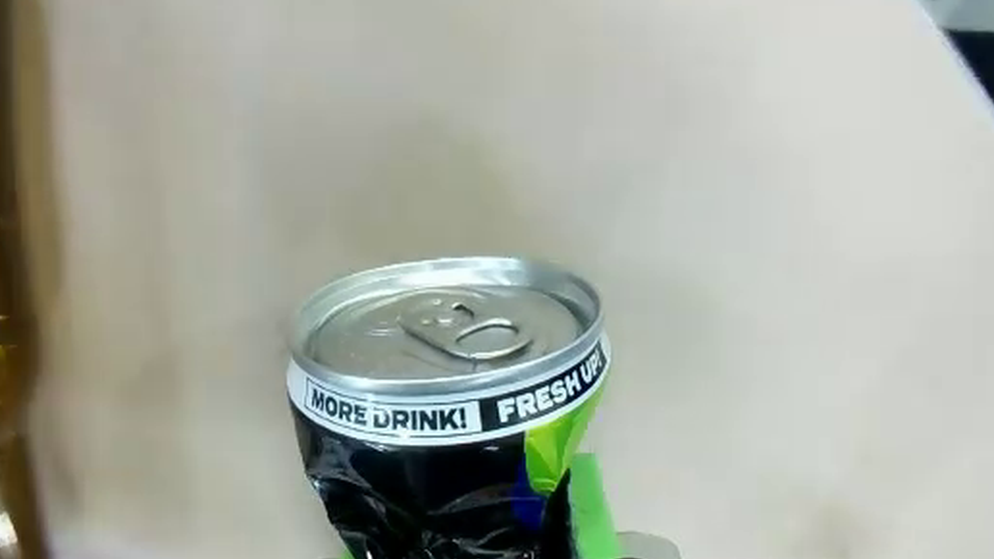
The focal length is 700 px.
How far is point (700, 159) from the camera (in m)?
0.173
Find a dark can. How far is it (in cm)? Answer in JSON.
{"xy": [445, 376], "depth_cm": 11.1}
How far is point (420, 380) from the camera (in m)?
0.111
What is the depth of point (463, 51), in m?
0.155
